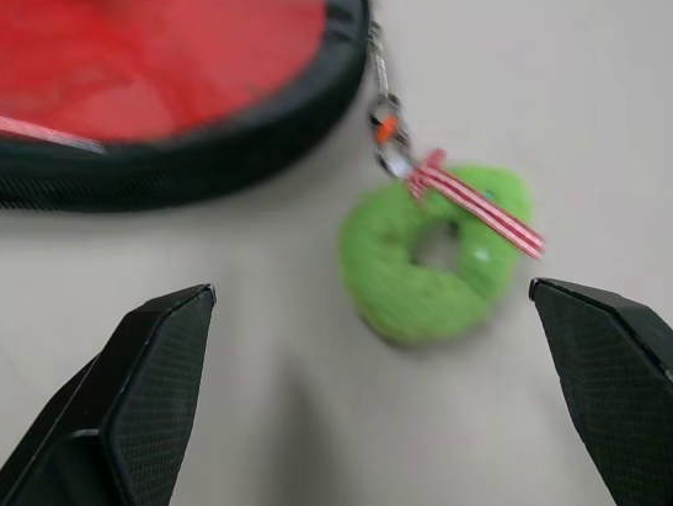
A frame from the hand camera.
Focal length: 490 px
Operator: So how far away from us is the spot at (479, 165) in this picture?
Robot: Approximately 18.0 centimeters
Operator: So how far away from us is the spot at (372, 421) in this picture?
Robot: Approximately 13.7 centimeters
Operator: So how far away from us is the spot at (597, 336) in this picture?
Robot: Approximately 8.0 centimeters
